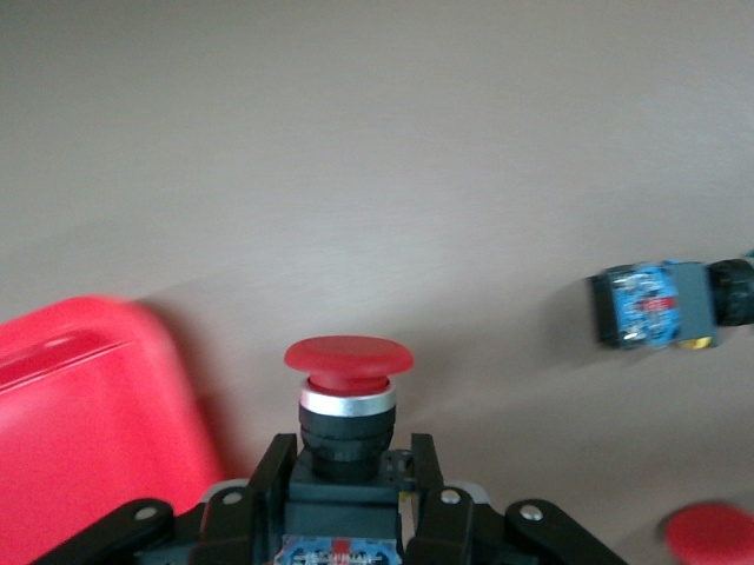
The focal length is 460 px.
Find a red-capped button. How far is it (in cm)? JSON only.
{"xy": [346, 365], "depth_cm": 13.3}
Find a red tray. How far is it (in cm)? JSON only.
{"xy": [103, 430], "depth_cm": 22.1}
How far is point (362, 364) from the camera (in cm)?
13.4
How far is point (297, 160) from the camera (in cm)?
22.4
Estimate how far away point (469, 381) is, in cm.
21.8
